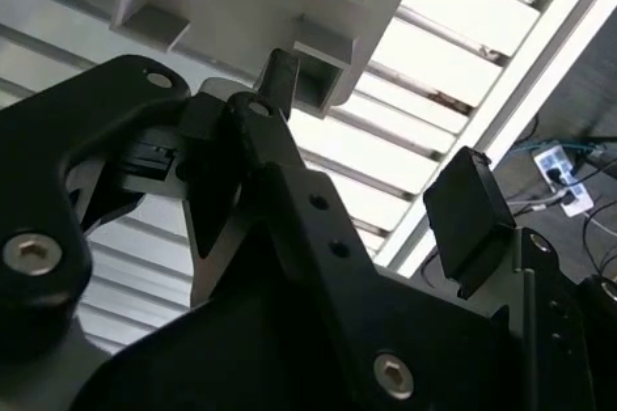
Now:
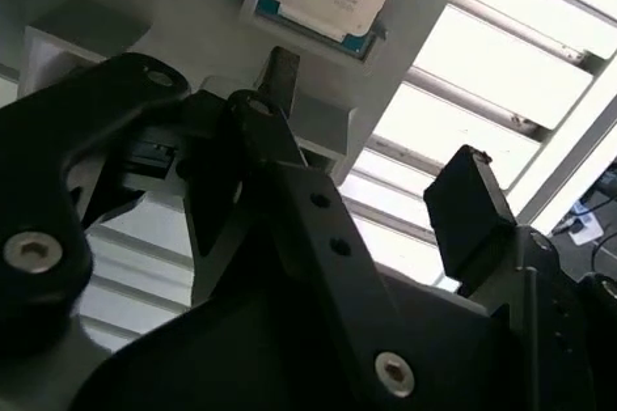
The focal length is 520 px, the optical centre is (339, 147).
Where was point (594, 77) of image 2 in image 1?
[540, 13]
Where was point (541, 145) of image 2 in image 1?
[502, 69]
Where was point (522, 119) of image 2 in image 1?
[488, 50]
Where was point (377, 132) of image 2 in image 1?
[375, 59]
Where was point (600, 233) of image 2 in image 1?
[590, 205]
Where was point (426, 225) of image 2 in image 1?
[413, 138]
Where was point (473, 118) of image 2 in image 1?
[449, 47]
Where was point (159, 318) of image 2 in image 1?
hidden
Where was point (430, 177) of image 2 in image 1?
[416, 96]
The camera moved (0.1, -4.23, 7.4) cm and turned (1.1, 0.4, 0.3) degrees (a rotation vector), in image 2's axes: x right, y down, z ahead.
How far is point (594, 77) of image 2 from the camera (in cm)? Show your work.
Same point in image 1: (540, 13)
Lens distortion: small
Corrected for the turn = (540, 13) rotated by (-1.1, -0.4, -0.3) degrees = (534, 23)
Parallax in x = 534 − 594 = -60 px
Pixels from centre = 534 − 339 = 195 px
Depth = (focal length × move right − pixels from centre × move ahead) ÷ parallax = (520 × 0.1 − 195 × 7.4) ÷ (-60) = (52 − 1443) ÷ (-60) = -1391 ÷ (-60) = 23.2 cm
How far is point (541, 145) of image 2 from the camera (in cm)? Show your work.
Same point in image 1: (502, 69)
Lens distortion: small
Corrected for the turn = (502, 69) rotated by (-1.1, -0.4, -0.3) degrees = (497, 78)
Parallax in y = 78 − 145 = -67 px
Pixels from centre = 78 − 147 = -69 px
Depth = (focal length × move down − pixels from centre × move ahead) ÷ parallax = (520 × (-4.23) − (-69) × 7.4) ÷ (-67) = (-2199.6 − (-510.6)) ÷ (-67) = -1689 ÷ (-67) = 25.2 cm
